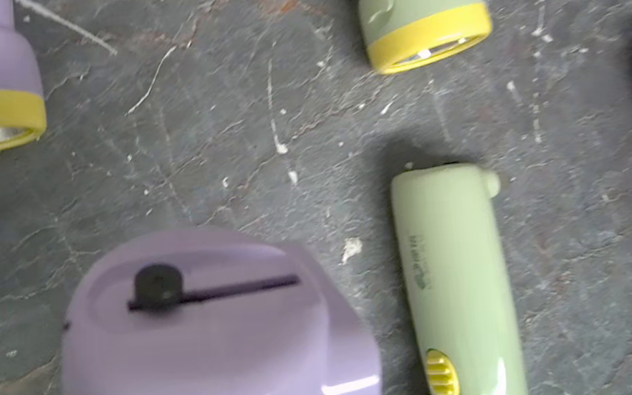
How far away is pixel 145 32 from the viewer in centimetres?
18.6

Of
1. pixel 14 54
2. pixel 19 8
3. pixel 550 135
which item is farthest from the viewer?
pixel 550 135

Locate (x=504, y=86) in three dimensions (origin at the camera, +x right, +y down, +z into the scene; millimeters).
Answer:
(85, -51, 253)

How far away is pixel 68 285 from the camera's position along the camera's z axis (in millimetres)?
175

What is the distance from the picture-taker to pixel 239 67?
0.663 ft

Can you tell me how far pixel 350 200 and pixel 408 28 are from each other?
2.80 inches

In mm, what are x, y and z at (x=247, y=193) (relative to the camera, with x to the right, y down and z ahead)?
(-30, -2, 204)

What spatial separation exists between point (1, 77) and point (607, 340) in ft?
0.93

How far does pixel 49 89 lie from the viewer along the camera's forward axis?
0.561 ft

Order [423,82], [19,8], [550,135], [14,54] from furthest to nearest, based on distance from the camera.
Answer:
[550,135], [423,82], [19,8], [14,54]

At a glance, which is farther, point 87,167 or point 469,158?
point 469,158

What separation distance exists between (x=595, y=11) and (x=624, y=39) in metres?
0.02

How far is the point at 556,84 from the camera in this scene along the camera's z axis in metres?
0.27

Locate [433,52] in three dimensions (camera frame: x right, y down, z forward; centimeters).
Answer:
(4.8, -5.9, 22.1)

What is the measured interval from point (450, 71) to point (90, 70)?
0.538 ft

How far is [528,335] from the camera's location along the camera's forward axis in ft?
0.83

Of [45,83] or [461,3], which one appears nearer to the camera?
[45,83]

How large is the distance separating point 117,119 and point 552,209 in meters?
0.21

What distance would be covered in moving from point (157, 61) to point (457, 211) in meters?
0.13

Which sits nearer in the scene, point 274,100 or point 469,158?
point 274,100

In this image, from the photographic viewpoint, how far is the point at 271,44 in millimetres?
208

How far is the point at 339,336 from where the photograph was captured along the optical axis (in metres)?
0.08

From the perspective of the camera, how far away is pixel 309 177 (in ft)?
0.70
